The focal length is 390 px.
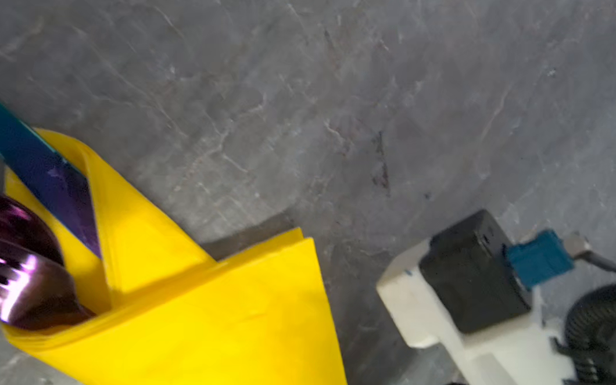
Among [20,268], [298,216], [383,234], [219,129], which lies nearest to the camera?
[20,268]

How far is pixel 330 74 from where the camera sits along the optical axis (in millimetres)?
197

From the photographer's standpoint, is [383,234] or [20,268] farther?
[383,234]

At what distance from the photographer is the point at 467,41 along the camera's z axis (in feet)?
0.807

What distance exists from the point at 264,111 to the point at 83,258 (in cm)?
9.5

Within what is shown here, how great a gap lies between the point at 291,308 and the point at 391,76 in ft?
0.416

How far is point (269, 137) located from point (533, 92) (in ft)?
0.681

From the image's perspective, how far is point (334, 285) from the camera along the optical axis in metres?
0.214

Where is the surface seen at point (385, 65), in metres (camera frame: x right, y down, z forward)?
(0.040, -0.063, 0.215)

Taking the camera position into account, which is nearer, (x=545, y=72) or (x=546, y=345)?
(x=546, y=345)

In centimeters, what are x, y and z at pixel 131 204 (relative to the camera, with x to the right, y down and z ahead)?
(-6.8, 0.4, 14.7)

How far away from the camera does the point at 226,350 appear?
0.165m

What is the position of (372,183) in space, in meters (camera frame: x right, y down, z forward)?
(0.035, -0.005, 0.219)

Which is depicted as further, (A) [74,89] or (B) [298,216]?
(B) [298,216]

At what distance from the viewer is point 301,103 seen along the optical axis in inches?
7.51

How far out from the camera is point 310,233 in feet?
0.661

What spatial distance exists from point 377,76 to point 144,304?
15.5 cm

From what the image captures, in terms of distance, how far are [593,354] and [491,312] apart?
0.035 meters

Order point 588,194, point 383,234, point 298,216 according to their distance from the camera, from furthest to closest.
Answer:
point 588,194
point 383,234
point 298,216

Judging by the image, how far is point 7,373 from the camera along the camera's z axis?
0.452 feet

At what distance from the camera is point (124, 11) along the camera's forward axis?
0.146 m

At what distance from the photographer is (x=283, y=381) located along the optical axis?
182mm

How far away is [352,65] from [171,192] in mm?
109
